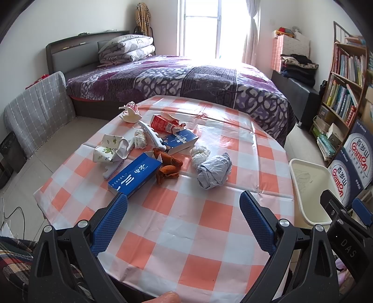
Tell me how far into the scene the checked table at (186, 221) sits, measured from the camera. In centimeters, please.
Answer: About 23.6 centimeters.
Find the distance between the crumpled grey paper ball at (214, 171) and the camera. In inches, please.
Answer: Close to 10.5 inches.
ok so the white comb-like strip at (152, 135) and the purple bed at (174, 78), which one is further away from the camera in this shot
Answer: The purple bed, it's more distant.
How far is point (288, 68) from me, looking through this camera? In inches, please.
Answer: Close to 47.2 inches.
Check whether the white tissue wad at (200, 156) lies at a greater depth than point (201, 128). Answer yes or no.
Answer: No.
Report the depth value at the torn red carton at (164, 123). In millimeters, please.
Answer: 402 millimeters or so.
